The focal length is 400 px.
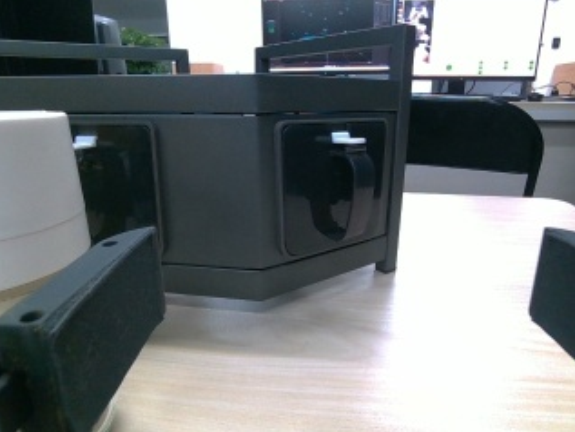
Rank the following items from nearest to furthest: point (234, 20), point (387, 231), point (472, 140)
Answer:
point (387, 231), point (472, 140), point (234, 20)

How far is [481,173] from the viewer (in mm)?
917

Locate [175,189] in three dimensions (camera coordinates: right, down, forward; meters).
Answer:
(-0.056, -0.013, 0.201)

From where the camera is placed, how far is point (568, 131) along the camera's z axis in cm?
138.5

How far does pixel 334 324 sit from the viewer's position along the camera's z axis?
0.20 meters

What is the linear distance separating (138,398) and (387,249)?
0.17m

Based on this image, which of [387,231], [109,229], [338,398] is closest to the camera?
[338,398]

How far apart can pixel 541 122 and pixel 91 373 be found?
66.92 inches

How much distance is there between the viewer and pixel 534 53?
1.58 metres

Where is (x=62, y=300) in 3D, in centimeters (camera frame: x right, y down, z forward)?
(-3.5, 1.3, 6.3)

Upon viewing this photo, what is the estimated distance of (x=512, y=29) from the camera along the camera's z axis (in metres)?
1.58

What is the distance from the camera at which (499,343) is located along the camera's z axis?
18.5cm

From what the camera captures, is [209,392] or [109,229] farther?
[109,229]

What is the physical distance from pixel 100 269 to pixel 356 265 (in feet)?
0.62

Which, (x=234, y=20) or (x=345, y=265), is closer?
(x=345, y=265)

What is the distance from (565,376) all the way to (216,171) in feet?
0.59

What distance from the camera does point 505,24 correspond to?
1.59 meters

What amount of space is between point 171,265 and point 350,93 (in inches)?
5.20

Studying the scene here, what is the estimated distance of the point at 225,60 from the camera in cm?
380.7

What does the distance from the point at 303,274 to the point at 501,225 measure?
241 mm

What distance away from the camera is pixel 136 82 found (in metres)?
0.19

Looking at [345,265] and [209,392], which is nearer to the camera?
[209,392]

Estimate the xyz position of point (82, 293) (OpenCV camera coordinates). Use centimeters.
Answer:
(-3.3, 1.2, 6.5)
